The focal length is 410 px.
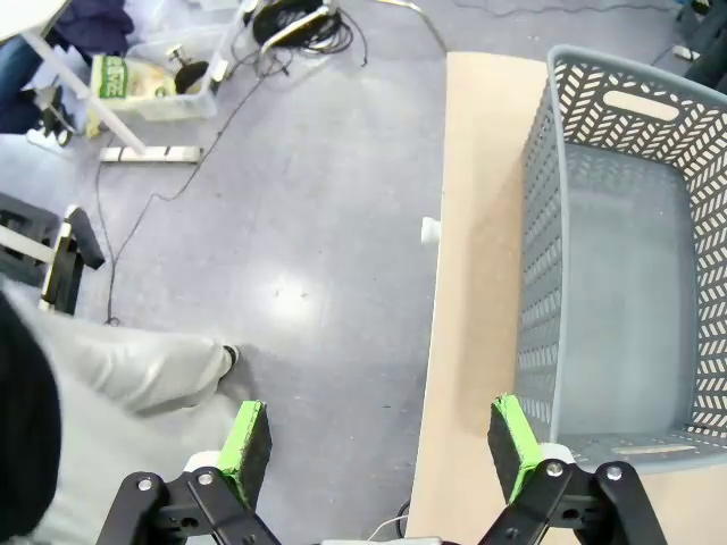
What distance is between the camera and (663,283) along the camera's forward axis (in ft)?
1.08

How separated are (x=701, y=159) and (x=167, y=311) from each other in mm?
1430

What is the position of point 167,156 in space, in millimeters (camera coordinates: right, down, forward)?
(-744, -445, 1406)

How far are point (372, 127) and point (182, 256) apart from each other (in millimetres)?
794

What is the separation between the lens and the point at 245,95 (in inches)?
58.23

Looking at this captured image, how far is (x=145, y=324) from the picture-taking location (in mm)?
1284

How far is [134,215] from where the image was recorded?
1.40 meters

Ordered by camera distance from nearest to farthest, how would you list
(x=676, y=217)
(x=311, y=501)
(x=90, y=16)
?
(x=676, y=217) < (x=311, y=501) < (x=90, y=16)

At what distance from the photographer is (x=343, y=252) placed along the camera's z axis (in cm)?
127.7

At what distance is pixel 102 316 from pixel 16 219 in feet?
2.02

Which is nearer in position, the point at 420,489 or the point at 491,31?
the point at 420,489

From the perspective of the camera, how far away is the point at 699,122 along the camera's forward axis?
0.28m

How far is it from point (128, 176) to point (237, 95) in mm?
548

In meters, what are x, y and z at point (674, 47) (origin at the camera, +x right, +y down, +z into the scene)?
(1.542, -1.124, 1.390)

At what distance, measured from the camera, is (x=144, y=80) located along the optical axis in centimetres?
143.6

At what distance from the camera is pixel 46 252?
1.30 m

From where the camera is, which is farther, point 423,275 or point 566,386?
point 423,275

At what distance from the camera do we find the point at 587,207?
1.161 ft

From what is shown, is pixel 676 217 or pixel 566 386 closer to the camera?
pixel 566 386

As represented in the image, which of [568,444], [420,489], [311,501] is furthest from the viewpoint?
[311,501]

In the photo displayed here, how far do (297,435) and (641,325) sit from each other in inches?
41.03

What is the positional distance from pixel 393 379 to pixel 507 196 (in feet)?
2.92

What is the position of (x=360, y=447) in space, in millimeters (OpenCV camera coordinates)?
(-8, 507, 1129)
